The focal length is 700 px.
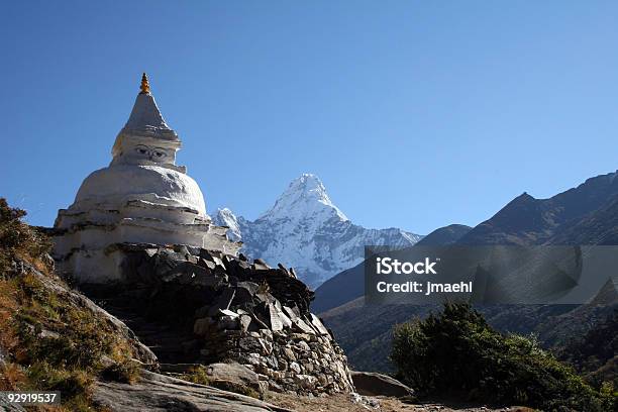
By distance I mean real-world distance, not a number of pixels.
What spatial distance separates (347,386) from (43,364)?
905 centimetres

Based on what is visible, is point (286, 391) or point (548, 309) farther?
point (548, 309)

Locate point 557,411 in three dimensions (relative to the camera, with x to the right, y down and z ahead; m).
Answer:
(5.94, 4.90, 16.78)

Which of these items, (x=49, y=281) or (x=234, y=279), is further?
(x=234, y=279)

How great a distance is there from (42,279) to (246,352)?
4.07m

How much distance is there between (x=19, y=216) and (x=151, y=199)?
937cm

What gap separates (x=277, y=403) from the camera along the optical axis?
11.8 m

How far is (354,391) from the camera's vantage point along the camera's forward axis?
1692 cm

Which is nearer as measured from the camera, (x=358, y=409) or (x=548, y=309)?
(x=358, y=409)

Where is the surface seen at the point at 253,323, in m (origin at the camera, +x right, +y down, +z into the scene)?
(-1.12, 2.40, 14.33)

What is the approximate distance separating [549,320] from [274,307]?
1969 inches

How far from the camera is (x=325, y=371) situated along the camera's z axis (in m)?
15.5

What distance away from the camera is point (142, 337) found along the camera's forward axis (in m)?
14.1

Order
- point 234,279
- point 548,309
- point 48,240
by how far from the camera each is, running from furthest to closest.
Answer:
point 548,309 > point 234,279 > point 48,240

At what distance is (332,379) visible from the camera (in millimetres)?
15492

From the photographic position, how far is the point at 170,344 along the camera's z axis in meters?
13.9

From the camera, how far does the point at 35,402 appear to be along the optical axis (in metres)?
7.67

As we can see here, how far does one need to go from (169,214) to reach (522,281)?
4870 cm

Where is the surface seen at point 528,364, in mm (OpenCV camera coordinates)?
(5814, 4183, 18625)

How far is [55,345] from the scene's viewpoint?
8969mm

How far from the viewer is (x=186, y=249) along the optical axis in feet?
62.8

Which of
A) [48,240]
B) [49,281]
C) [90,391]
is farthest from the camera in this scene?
[48,240]

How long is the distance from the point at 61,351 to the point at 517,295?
191ft
